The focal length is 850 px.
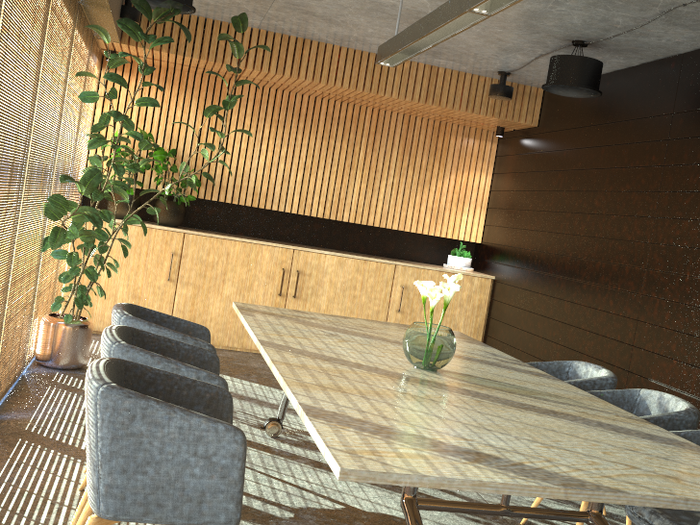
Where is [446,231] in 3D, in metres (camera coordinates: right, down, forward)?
(1.23, -0.40, 10.80)

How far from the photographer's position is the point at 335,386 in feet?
12.5

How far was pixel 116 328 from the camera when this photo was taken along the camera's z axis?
4.34 meters

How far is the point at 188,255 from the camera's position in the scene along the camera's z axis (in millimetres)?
9481

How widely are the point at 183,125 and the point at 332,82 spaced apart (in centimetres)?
196

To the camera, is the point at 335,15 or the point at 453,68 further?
the point at 453,68

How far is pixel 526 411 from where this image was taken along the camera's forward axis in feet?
12.9

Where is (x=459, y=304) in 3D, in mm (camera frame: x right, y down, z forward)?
(1310, 501, 10216)

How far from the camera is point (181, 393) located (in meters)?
3.79

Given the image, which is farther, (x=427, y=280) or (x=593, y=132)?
(x=427, y=280)

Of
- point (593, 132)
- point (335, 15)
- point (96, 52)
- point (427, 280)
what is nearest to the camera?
point (335, 15)

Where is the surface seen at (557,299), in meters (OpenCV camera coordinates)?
(2.11, 0.38, 8.64)

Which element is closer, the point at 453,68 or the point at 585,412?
the point at 585,412

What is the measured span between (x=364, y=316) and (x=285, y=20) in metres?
3.52

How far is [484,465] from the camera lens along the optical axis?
2.86 m

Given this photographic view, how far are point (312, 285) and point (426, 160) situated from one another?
2.22 metres

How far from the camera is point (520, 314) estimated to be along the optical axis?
943 cm

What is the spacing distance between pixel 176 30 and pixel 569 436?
261 inches

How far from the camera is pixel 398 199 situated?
34.7 ft

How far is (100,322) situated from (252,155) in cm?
268

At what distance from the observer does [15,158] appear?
5103 mm

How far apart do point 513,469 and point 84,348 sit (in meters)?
5.41

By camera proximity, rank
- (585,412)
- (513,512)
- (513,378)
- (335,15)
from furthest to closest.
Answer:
(335,15), (513,378), (585,412), (513,512)
